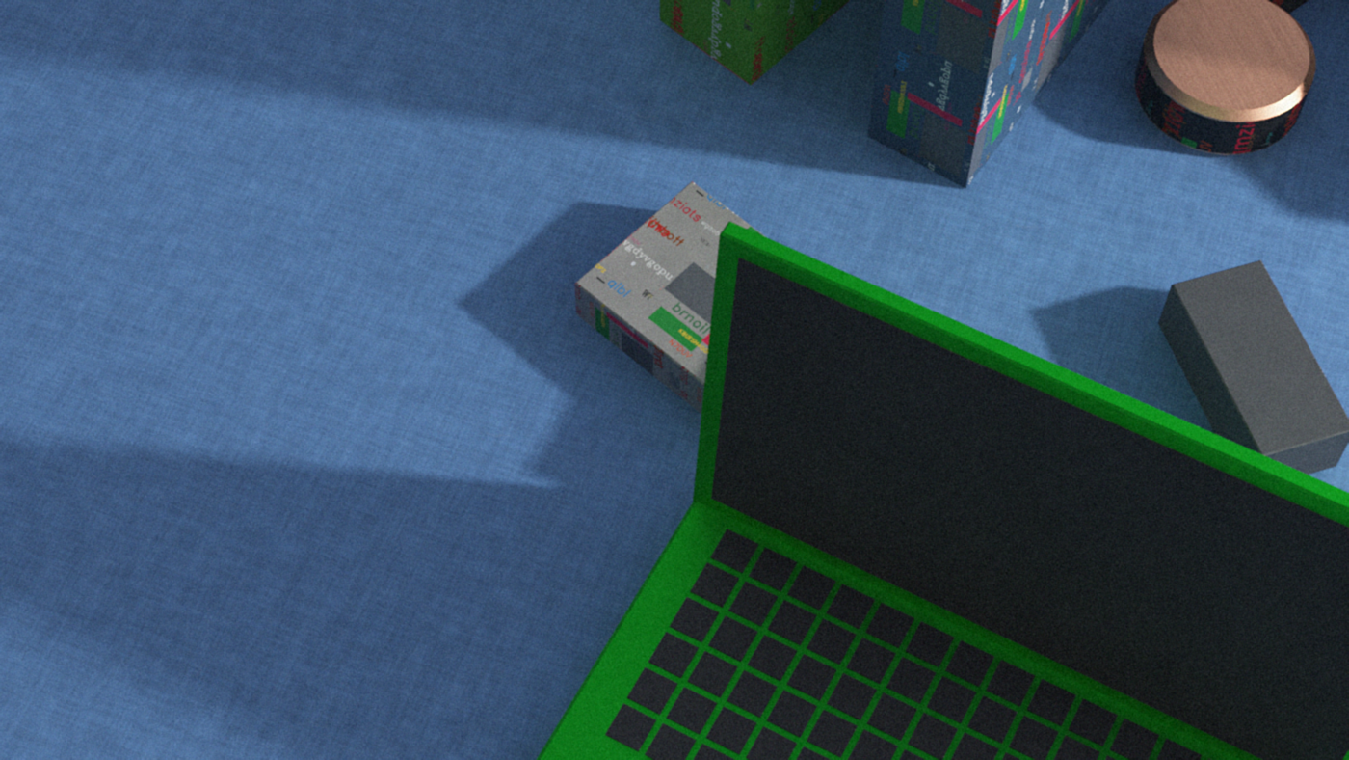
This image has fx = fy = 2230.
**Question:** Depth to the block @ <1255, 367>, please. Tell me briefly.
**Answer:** It's about 101.3 centimetres away.

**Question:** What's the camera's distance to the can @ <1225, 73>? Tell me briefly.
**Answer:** Maybe 110.2 centimetres.

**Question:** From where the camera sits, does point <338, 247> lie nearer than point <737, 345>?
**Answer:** No.

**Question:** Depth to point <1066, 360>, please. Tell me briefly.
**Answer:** Looks like 105.5 centimetres.

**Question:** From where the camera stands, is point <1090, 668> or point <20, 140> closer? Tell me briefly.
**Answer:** Point <1090, 668>, by the look of it.

